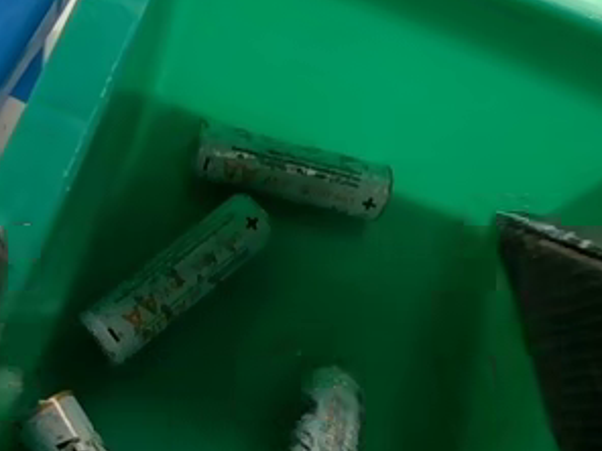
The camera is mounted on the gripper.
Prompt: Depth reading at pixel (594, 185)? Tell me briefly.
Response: About 180 mm.

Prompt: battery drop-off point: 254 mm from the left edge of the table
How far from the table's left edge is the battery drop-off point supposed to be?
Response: 254 mm

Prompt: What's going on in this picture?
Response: Several scuffed batteries are lying inside a green container, with a dark gripper finger reaching in from the right.

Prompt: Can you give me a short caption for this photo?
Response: Worn AA batteries lie scattered in a green plastic bin.

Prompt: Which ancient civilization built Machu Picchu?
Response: The Inca

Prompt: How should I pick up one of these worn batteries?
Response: Grip it gently around the middle of its cylindrical side, without crushing it or bridging its two ends.

